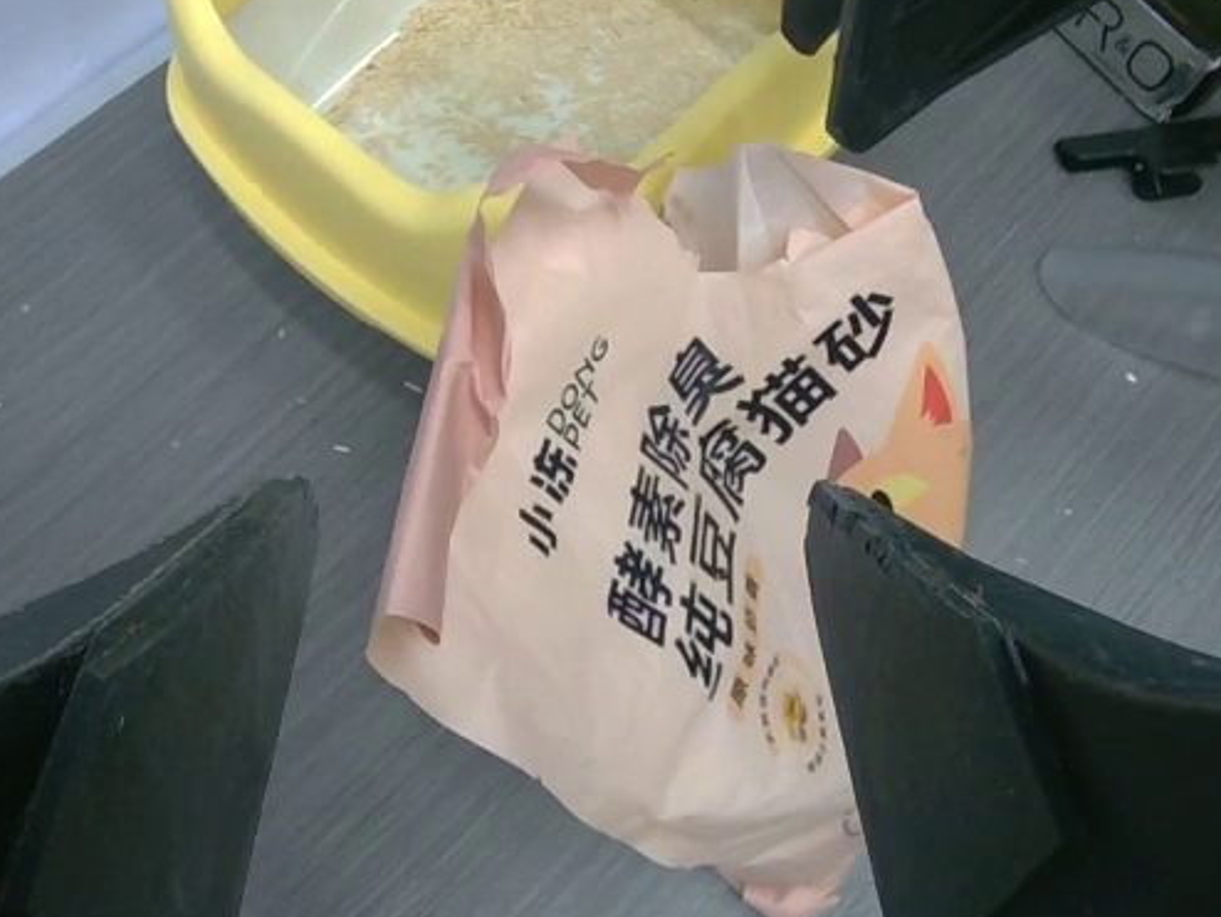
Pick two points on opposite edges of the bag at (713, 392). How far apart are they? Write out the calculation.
Physical size ≈ 19.5 cm
Edge pixels: (582, 820), (788, 151)
Size in pixels = √((788 − 582)² + (820 − 151)²) = 700 px
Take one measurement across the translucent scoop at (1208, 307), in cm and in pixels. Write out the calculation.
Physical size ≈ 5.7 cm
Edge pixels: (1198, 372), (1217, 257)
Size in pixels = √((1217 − 1198)² + (372 − 257)²) = 117 px
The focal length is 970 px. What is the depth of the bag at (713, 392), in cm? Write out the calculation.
Depth = focal length × physical size ÷ size in pixels = 970 × 19.5 ÷ 700 = 27.0 cm
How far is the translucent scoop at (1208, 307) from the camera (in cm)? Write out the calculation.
Depth = focal length × physical size ÷ size in pixels = 970 × 5.7 ÷ 117 = 47.3 cm
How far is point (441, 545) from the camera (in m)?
0.217
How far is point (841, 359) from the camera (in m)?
0.307
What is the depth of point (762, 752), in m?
0.285
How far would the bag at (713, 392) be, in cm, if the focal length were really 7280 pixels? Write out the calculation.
Depth = focal length × physical size ÷ size in pixels = 7280 × 19.5 ÷ 700 = 202.8 cm
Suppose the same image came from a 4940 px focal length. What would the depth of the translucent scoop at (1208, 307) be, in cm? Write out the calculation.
Depth = focal length × physical size ÷ size in pixels = 4940 × 5.7 ÷ 117 = 240.7 cm
